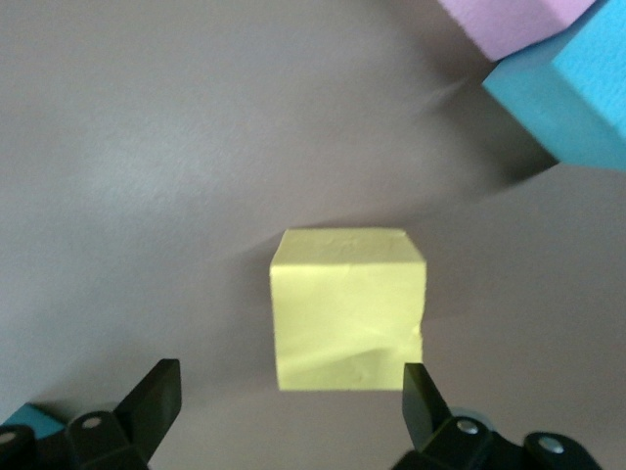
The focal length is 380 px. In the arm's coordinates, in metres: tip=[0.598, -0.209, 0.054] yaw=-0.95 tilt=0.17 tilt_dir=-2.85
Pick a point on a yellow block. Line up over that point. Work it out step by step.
Yellow block: at (348, 309)
Where the gripper would land: (292, 379)
Gap right in the picture ≈ 0.024 m
Gap up in the picture ≈ 0.034 m
Picture right, in the arm's axes = (cos(yaw), sin(yaw)) = (cos(-0.95), sin(-0.95)) = (0.582, -0.813)
Picture up, in the arm's axes = (-sin(yaw), cos(yaw)) = (0.813, 0.582)
Move = gap right · picture right + gap up · picture up = 0.024 · (0.582, -0.813) + 0.034 · (0.813, 0.582) = (0.042, 0.000) m
Goal = tip + move = (0.598, -0.209) + (0.042, 0.000) = (0.640, -0.209) m
Distance to move = √(0.042² + 0.000²) = 0.042 m
Already lined up (within 0.02 m)? 0.042 ≥ 0.02, so no
